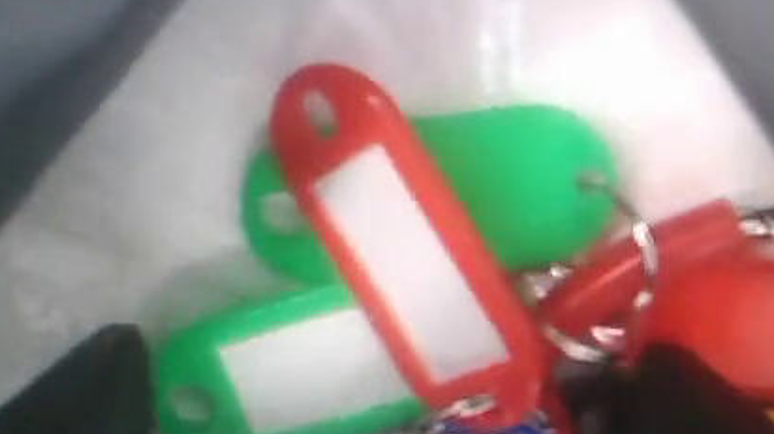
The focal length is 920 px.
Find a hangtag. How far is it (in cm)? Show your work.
Location: (461, 333)
Edge pixels: (297, 72), (516, 422)
Apparent size = √((516 - 297)² + (422 - 72)²) = 413 px
Physical size ≈ 5.0 cm
Distance = focal length × physical size / apparent size = 920 × 5.0 / 413 = 11.1 cm
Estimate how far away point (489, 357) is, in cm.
11.3
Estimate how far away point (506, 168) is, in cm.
11.2
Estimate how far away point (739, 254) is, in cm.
11.1
